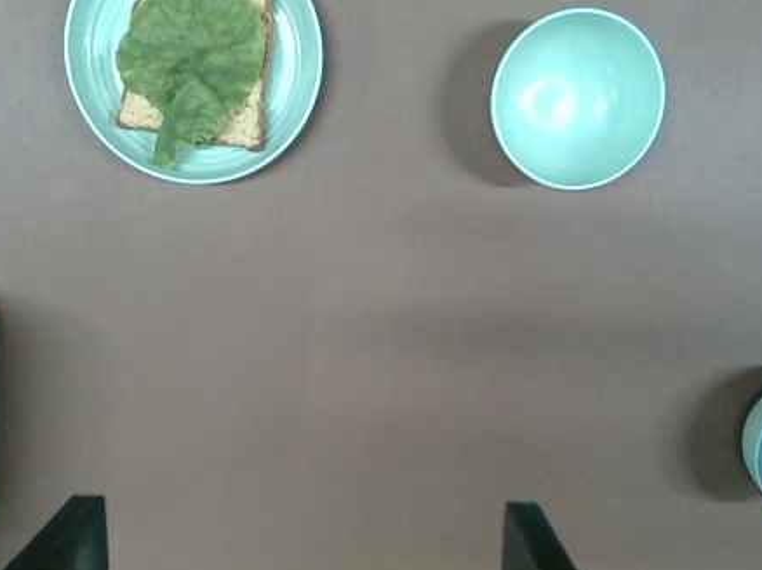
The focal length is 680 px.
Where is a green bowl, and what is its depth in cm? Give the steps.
Position in the image: (576, 101)
Opposite edges: (578, 9), (578, 188)
Size in the image = 188 - 9 = 179 px
Actual size ≈ 13.5 cm
Distance from the camera = focal length · actual size / size in the image = 680 · 13.5 / 179 = 51.3 cm
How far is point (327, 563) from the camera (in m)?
0.64
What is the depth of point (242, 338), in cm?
59.5
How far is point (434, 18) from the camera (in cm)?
54.9
